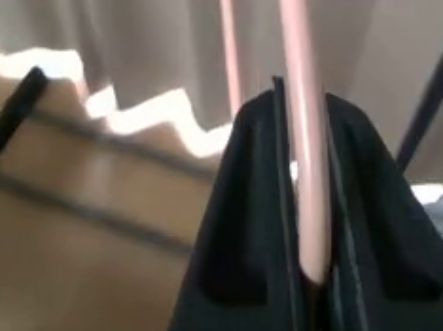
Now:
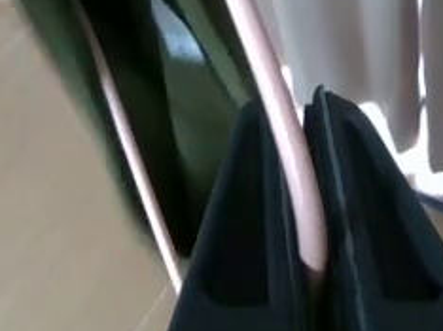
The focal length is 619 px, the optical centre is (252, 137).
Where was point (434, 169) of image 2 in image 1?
[120, 108]
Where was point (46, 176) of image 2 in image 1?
out of view
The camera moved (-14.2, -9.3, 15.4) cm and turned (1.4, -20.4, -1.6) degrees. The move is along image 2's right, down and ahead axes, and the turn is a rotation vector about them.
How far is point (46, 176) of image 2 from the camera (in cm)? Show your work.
Match in image 1: out of view, so can't triangulate
Estimated depth ~ 131.1 cm
